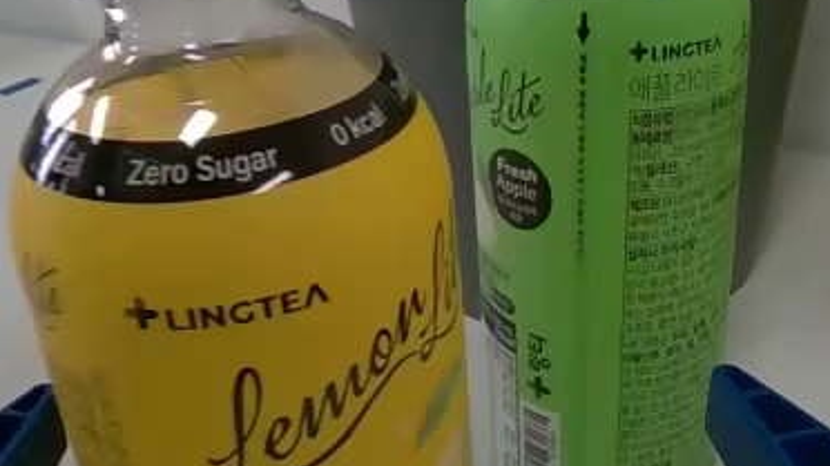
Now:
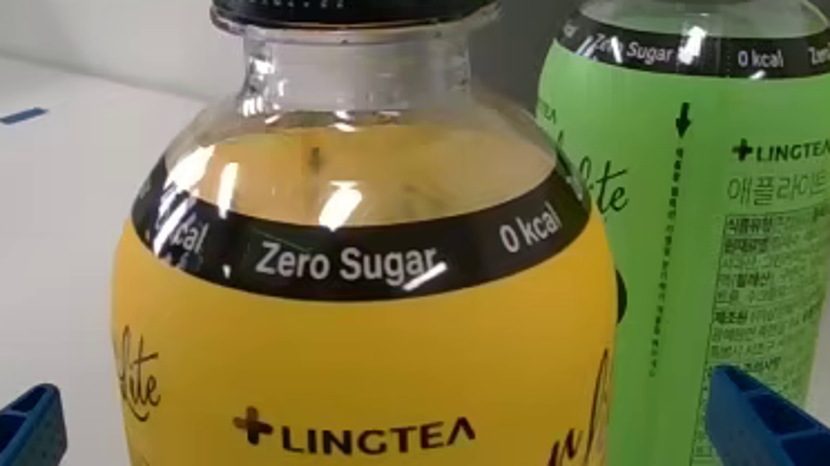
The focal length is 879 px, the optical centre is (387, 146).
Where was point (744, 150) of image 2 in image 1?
[640, 51]
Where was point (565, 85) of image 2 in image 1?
[484, 7]
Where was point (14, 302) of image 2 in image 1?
hidden
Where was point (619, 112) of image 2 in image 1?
[529, 26]
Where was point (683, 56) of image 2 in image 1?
out of view
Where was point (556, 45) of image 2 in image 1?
out of view
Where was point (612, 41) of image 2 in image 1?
out of view
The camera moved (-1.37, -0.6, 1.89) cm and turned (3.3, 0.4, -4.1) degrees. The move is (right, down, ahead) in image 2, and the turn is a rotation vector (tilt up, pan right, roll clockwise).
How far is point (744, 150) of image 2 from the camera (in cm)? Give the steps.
In image 1: (640, 51)
Lens distortion: small
Without the rotation = (640, 51) rotated by (-3.3, -0.4, 4.1) degrees = (637, 120)
Shift in x = 637 - 744 = -107 px
Pixels from centre = 637 - 387 = 250 px
Depth = (focal length × move right - pixels from centre × move ahead) / shift = (879 × (-1.37) - 250 × 1.89) / (-107) = (-1204.23 - 472.5) / (-107) = -1676.73 / (-107) = 15.7 cm
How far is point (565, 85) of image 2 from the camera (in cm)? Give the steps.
In image 1: (484, 7)
Lens distortion: small
Without the rotation = (484, 7) rotated by (-3.3, -0.4, 4.1) degrees = (485, 66)
Shift in x = 485 - 565 = -80 px
Pixels from centre = 485 - 387 = 98 px
Depth = (focal length × move right - pixels from centre × move ahead) / shift = (879 × (-1.37) - 98 × 1.89) / (-80) = (-1204.23 - 185.22) / (-80) = -1389.45 / (-80) = 17.4 cm
